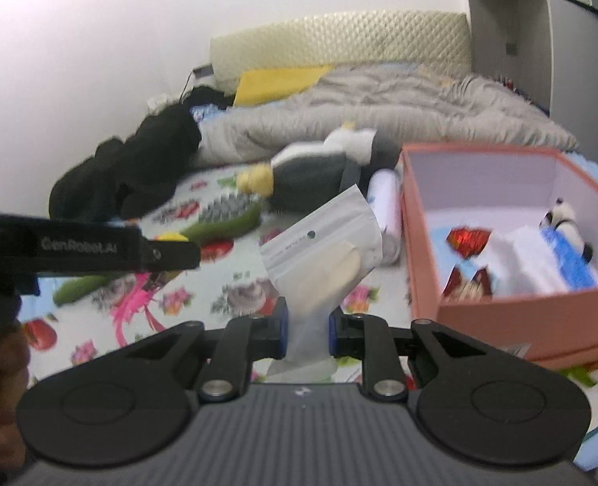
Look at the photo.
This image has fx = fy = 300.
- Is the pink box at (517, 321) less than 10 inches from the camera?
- Yes
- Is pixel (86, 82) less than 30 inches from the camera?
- No
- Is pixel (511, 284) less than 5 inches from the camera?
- No
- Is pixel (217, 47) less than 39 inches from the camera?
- No
